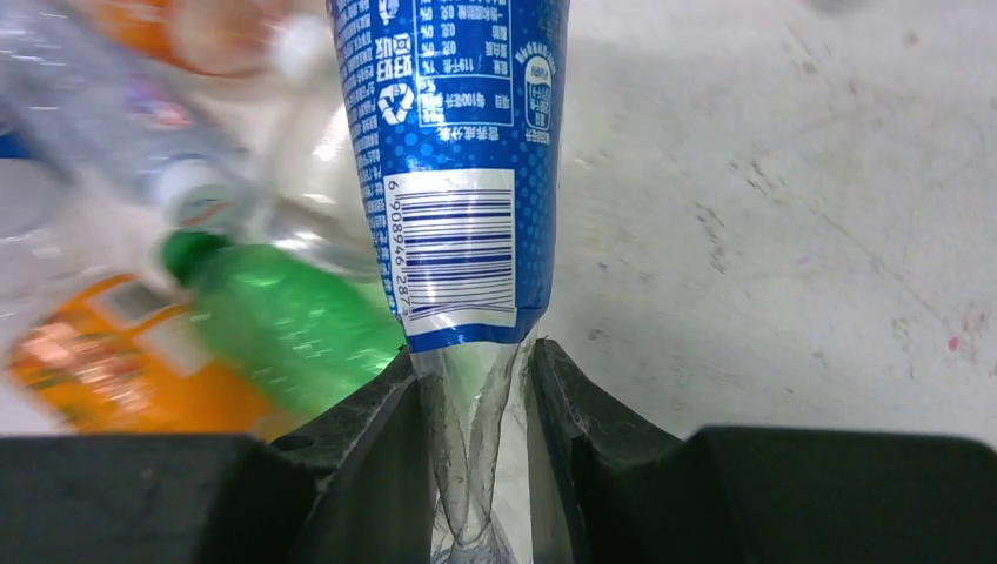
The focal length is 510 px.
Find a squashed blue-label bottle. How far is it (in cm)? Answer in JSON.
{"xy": [452, 64], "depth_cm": 8.5}
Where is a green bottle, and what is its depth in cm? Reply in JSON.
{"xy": [288, 322], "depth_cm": 20.7}
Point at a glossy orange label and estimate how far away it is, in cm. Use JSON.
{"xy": [112, 358], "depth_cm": 20.1}
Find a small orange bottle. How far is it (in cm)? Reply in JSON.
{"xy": [219, 38], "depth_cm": 22.5}
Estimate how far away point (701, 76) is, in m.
0.228
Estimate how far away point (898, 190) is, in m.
0.216
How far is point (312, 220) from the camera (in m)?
0.198
